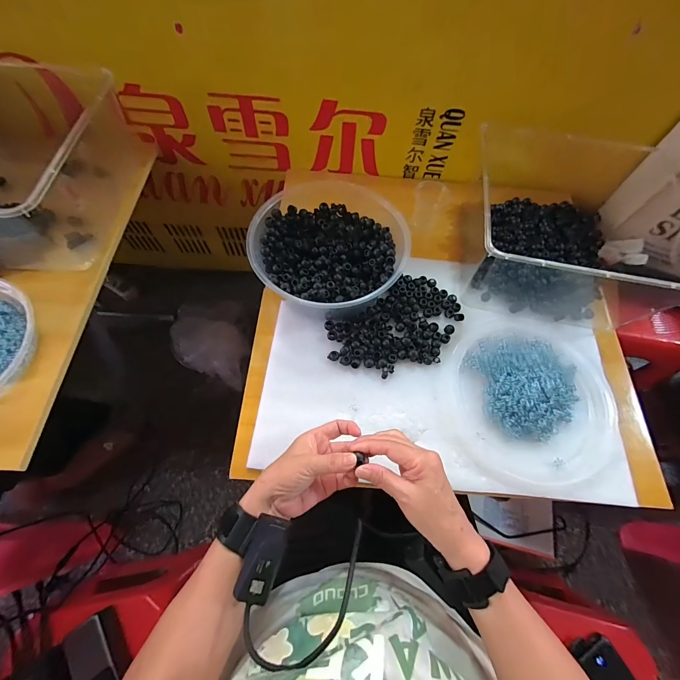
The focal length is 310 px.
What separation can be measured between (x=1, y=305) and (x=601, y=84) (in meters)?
1.109

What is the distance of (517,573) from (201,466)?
37.27 inches

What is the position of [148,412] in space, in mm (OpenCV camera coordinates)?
(-645, 245, 1063)

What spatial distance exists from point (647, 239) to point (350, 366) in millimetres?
643

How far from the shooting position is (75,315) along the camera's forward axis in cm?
49.2

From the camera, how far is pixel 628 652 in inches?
21.92

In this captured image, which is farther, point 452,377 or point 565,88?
point 565,88

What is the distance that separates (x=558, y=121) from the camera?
657mm

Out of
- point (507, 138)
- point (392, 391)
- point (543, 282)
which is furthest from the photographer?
point (507, 138)

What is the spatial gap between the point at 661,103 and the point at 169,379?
1.415 m

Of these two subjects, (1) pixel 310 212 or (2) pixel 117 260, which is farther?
(2) pixel 117 260

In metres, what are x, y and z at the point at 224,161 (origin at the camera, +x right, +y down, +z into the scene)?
(-0.254, -0.393, 0.691)

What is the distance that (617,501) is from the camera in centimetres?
43.3

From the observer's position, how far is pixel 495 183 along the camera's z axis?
780 mm

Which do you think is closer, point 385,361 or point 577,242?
point 385,361

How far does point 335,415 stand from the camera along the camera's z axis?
1.560 feet

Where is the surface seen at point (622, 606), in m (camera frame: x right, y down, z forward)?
(0.697, 0.656, 0.776)

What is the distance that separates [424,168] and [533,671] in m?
0.784

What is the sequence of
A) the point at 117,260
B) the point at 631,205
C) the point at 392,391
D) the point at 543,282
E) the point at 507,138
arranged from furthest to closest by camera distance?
1. the point at 117,260
2. the point at 507,138
3. the point at 631,205
4. the point at 543,282
5. the point at 392,391

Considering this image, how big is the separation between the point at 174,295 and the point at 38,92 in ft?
2.479

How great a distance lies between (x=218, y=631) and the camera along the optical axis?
30.7cm

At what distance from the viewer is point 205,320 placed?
1.030 m

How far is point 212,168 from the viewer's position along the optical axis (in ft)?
2.374
